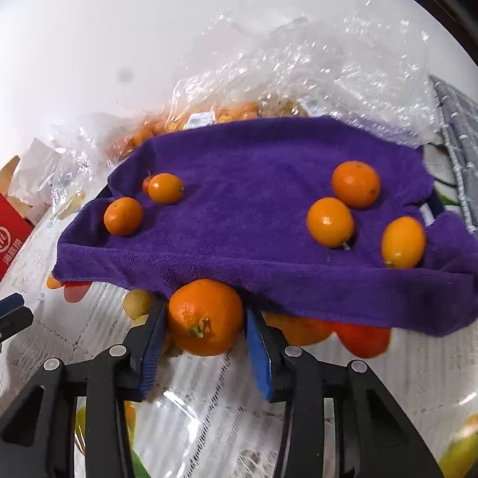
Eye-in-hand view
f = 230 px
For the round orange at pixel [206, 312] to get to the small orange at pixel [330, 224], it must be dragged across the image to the right.
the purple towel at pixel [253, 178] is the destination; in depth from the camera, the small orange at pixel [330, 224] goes farther
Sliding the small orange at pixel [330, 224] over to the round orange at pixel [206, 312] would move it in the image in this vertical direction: down.
